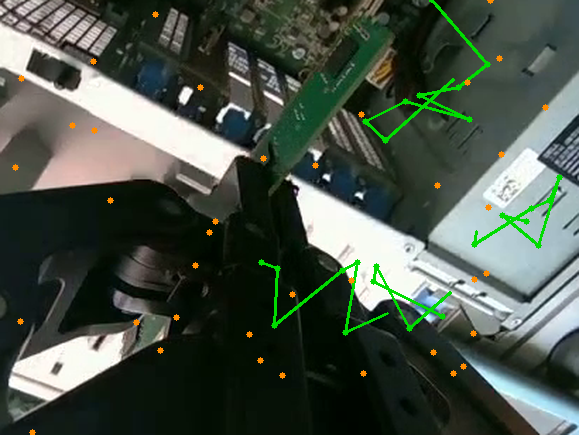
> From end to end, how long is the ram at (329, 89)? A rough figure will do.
Approximately 5 cm.
